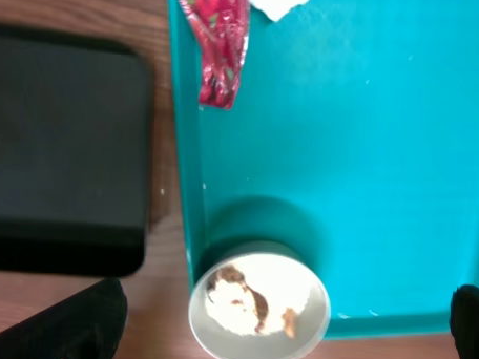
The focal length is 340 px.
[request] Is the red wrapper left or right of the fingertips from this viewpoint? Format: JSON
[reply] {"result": "left"}
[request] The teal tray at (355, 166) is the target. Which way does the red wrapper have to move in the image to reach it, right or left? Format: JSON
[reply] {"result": "right"}
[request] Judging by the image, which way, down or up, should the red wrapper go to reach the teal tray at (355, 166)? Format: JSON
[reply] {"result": "down"}
